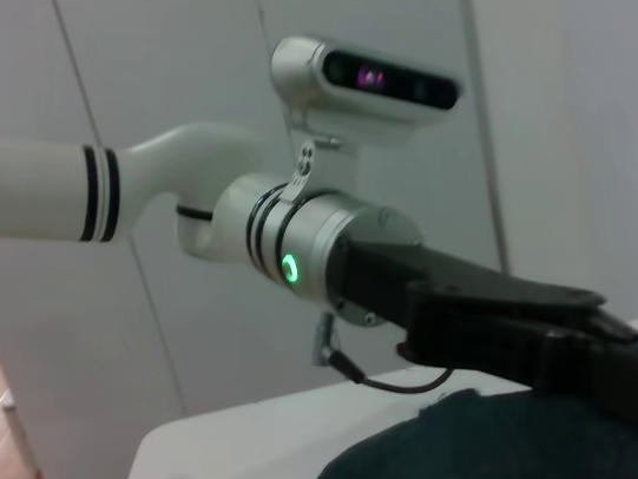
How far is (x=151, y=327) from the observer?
4.886 ft

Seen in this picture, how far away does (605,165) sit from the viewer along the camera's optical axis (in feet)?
2.826

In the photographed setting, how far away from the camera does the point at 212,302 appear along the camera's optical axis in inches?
57.31

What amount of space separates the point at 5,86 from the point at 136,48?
25.5cm

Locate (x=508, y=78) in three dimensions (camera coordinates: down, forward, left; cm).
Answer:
(-25.4, 112.4, -30.0)

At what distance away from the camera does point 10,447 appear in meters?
2.298

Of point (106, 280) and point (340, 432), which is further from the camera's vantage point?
point (106, 280)

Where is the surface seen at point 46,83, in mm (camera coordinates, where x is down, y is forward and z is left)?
(-287, 1334, 498)

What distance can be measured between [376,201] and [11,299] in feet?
2.551

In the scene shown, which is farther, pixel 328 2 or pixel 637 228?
pixel 328 2

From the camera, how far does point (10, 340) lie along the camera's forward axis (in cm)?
152.7

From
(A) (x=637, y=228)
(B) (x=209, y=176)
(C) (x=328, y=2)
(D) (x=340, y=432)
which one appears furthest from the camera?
(C) (x=328, y=2)

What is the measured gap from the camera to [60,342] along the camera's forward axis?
152.0cm

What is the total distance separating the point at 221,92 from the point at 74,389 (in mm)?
724

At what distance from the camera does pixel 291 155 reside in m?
1.345

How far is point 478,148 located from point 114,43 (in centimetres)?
68.8

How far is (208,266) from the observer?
1.432 meters
